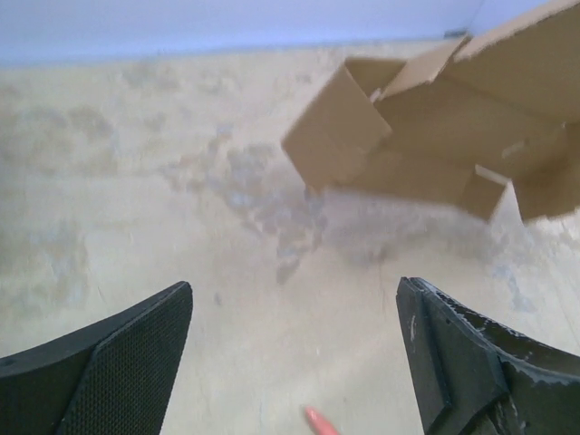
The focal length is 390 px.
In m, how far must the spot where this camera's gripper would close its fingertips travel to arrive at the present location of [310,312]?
0.19

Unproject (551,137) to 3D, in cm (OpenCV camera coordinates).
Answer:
(20.3, -6.2, 28.6)

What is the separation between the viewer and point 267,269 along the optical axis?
35.2 cm

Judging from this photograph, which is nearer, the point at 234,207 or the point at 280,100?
the point at 234,207

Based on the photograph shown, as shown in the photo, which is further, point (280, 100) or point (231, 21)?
point (231, 21)

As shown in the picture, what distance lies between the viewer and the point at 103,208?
1.173 feet

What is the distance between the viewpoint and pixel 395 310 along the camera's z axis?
0.35 metres

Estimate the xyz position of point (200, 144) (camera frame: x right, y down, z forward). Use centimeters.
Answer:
(-9.4, -7.8, 42.7)

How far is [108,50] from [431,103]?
1.379 ft

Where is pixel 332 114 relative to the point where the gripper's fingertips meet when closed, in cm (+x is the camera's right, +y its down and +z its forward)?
(2.2, -8.8, 9.0)

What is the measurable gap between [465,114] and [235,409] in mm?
266

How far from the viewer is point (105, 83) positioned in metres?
0.46

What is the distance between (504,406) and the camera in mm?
74

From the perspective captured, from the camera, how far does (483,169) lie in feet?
1.23

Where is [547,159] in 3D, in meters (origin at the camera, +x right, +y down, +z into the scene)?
(0.216, -0.048, 0.310)

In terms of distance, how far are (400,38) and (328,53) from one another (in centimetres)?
18.8

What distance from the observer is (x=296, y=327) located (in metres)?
0.32

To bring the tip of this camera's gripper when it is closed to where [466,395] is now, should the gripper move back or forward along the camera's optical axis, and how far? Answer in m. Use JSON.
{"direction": "back", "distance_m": 0.054}

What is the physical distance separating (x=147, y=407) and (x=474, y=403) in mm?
88

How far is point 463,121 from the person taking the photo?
28.0cm

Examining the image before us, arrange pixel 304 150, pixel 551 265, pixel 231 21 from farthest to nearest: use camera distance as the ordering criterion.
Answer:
pixel 231 21 > pixel 551 265 > pixel 304 150

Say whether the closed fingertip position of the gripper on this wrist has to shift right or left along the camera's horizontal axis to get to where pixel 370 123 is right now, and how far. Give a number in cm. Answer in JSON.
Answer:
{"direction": "right", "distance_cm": 4.1}

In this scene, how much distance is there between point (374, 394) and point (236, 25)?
1.652ft

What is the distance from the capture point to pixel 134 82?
467 mm

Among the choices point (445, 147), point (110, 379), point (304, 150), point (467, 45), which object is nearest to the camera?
point (110, 379)

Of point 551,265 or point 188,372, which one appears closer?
point 188,372

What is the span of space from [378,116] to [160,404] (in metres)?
0.17
